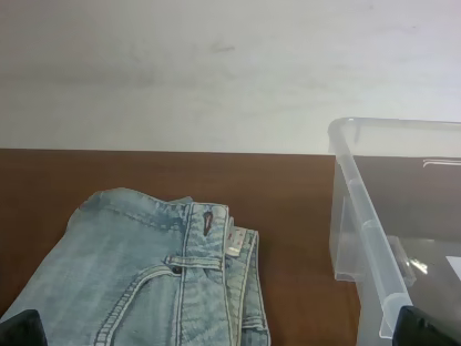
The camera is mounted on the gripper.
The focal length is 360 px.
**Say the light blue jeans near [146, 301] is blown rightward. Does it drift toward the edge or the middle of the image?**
The middle

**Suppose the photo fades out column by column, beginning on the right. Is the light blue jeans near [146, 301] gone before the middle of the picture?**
No

